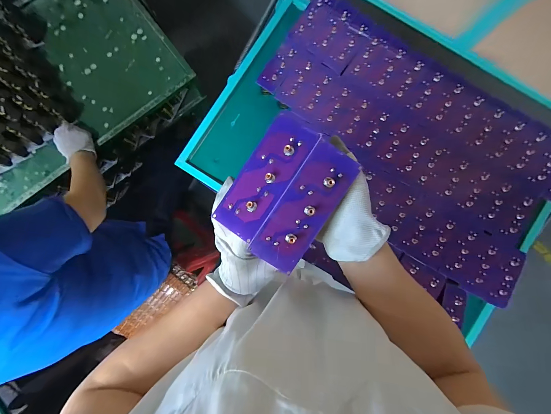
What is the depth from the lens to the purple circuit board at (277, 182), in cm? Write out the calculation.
Edges: (326, 135), (250, 252)
Physical size across the view ≈ 14.6 cm
Apparent size = √((326 - 250)² + (252 - 135)²) = 140 px
Focal length ≈ 250 px
Depth = focal length · physical size / apparent size = 250 · 14.6 / 140 = 26.1 cm
